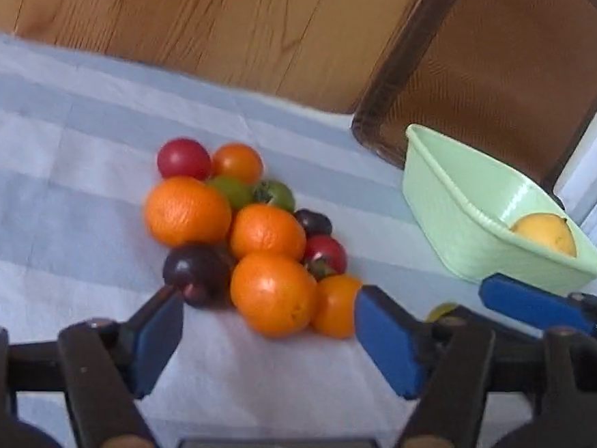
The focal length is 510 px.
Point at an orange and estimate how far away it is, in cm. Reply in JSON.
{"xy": [273, 290], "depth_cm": 20.2}
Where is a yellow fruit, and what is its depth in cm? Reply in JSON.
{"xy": [546, 229], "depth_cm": 35.3}
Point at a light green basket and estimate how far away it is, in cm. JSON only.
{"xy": [463, 220], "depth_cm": 32.4}
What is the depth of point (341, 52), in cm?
50.8
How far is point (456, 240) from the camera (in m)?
0.334
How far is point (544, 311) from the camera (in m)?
0.201
